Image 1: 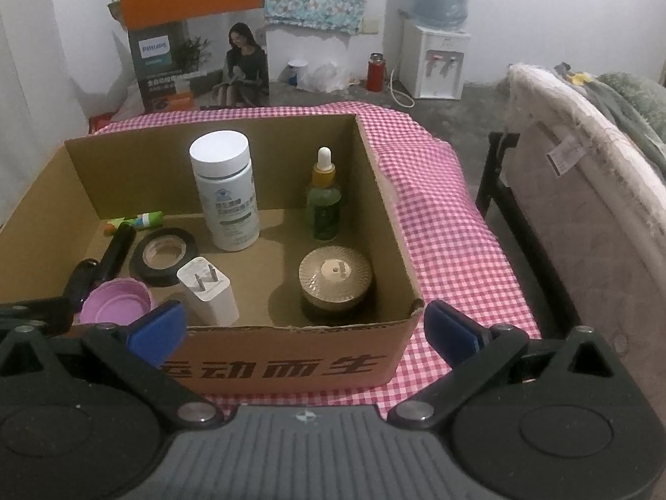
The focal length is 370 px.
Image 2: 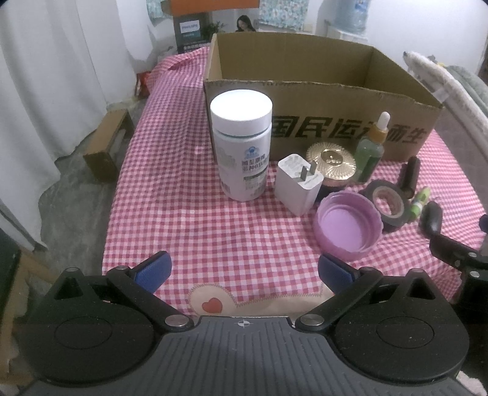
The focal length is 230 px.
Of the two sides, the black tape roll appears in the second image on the right.
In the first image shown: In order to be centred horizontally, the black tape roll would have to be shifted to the right.
